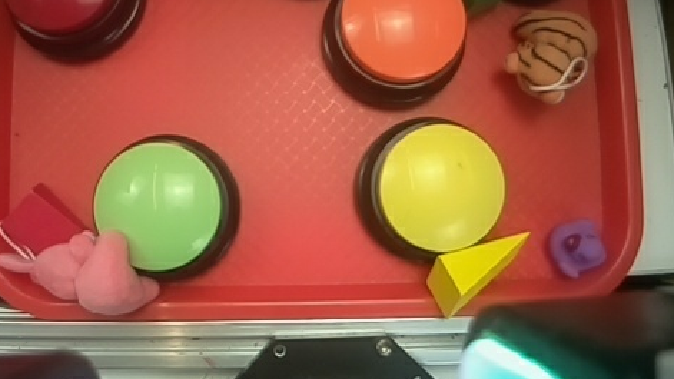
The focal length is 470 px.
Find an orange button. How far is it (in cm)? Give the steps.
Pixel: (401, 20)
Endpoints: (335, 23), (467, 23)
Apparent size = 467 - 335 = 132 px
True size ≈ 7.6 cm
Distance = focal length * true size / apparent size = 470 * 7.6 / 132 = 27.1 cm
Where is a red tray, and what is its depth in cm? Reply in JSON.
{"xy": [285, 278], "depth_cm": 29.5}
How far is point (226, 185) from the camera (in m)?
0.278
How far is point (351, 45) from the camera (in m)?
0.266
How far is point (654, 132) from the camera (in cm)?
30.2
